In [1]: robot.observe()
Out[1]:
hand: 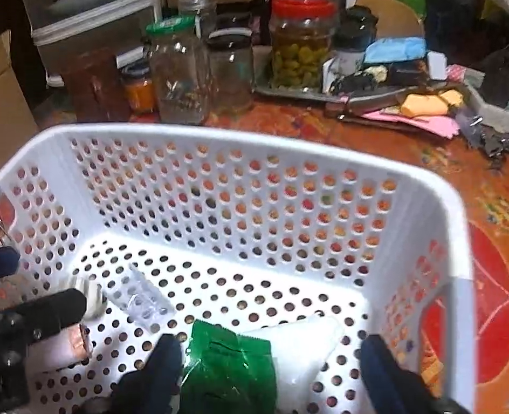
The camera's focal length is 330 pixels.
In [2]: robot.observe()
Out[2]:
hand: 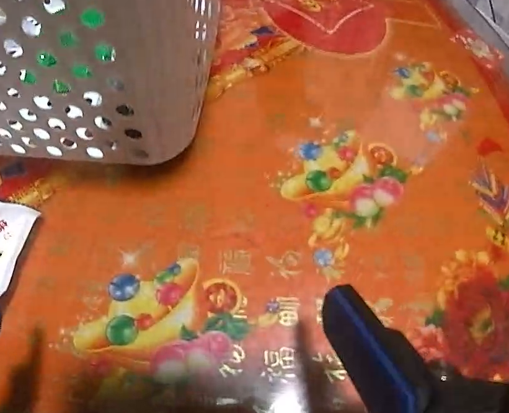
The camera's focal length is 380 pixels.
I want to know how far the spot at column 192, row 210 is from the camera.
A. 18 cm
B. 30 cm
A
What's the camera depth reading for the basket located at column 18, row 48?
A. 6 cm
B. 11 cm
B
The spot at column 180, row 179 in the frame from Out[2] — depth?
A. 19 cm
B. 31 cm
A
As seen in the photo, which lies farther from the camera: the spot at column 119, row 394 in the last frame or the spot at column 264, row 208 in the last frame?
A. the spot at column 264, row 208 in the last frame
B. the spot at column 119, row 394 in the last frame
A
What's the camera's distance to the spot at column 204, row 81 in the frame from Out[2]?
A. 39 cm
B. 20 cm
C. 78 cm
B
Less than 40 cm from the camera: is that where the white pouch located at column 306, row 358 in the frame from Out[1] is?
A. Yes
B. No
A
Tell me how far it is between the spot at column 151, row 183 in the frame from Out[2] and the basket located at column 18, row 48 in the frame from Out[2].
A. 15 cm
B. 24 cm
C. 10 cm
C
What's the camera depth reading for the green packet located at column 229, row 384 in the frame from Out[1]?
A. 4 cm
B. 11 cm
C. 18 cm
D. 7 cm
C
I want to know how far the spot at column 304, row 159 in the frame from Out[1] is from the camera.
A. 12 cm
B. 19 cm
B
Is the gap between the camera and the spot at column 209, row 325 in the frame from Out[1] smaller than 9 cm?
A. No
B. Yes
A
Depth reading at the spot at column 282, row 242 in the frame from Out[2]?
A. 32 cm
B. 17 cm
B
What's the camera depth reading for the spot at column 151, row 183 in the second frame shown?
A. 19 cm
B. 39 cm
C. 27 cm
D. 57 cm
A
